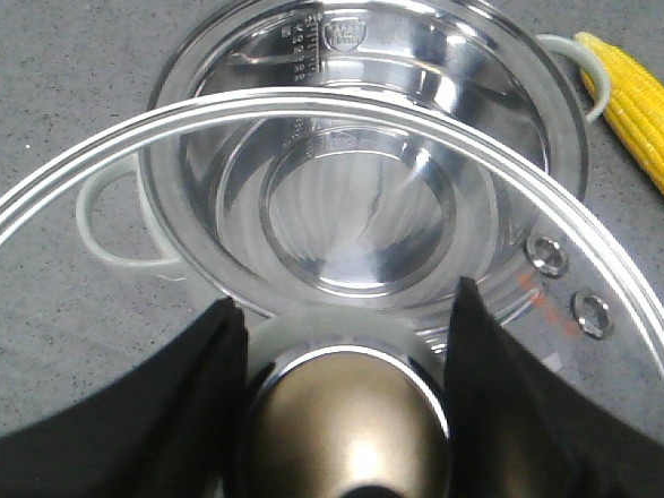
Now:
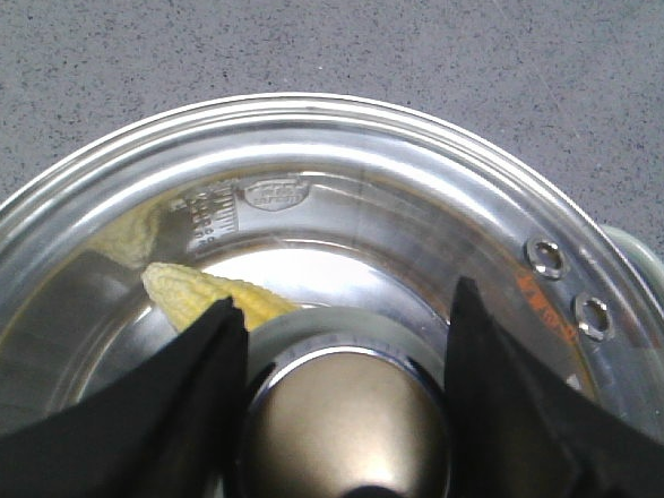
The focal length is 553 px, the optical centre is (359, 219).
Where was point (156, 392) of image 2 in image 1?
on the gripper
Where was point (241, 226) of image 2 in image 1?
[321, 66]
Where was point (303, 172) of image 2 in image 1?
[360, 15]
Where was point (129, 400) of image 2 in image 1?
on the gripper
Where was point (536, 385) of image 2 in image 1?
on the gripper
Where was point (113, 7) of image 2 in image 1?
out of view
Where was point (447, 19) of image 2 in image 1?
out of view
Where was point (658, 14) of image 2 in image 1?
out of view
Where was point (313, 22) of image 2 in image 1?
out of view
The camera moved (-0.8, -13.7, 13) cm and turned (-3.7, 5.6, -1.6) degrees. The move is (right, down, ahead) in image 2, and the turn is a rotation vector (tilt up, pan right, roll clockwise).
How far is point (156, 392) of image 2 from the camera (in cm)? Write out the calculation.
In image 1: it moves with the camera, so can't triangulate
Depth ≈ 8.0 cm
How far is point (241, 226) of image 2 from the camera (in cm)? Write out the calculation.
In image 1: (321, 66)
Lens distortion: small
Without the rotation = (321, 66) rotated by (3.7, -5.6, 1.6) degrees = (270, 23)
Shift in y = 23 − 226 = -203 px
Pixels from centre = 23 − 219 = -196 px
Depth = (focal length × move down − pixels from centre × move ahead) / shift = (553 × (-13.7) − (-196) × 13) / (-203) = (-7576.1 − (-2548)) / (-203) = -5028.1 / (-203) = 24.8 cm
